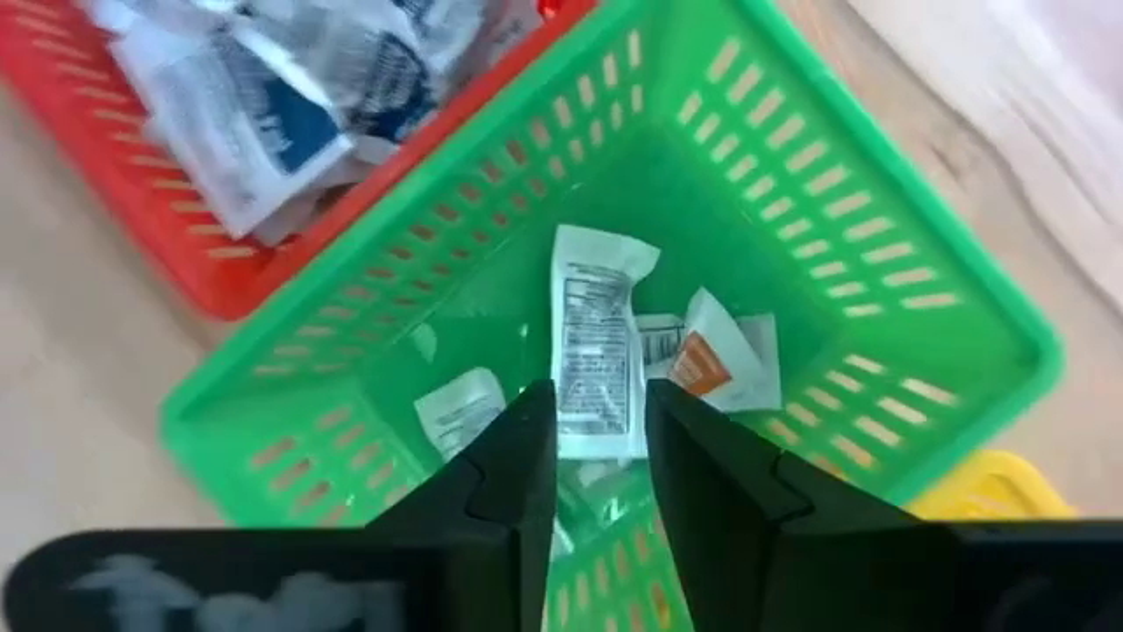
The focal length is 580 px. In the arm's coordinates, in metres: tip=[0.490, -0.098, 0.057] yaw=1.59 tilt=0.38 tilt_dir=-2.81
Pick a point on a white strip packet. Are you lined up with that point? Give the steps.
White strip packet: pixel (599, 343)
Spot straight below the gripper: (619, 383)
Gap right in the picture ≈ -0.006 m
Gap up in the picture ≈ 0.011 m
Picture right, in the arm's axes = (cos(yaw), sin(yaw)) = (cos(1.59), sin(1.59)) = (-0.019, 1.000)
Picture up, in the arm's axes = (-sin(yaw), cos(yaw)) = (-1.000, -0.019)
Move = gap right × picture right + gap up × picture up = -0.006 × (-0.019, 1.000) + 0.011 × (-1.000, -0.019) = (-0.011, -0.006) m
New position = tip + move = (0.490, -0.098) + (-0.011, -0.006) = (0.479, -0.104) m
Length of the move = √((-0.011)² + (-0.006)²) = 0.013 m
Lined up (within 0.02 m)? 0.013 < 0.02, so yes
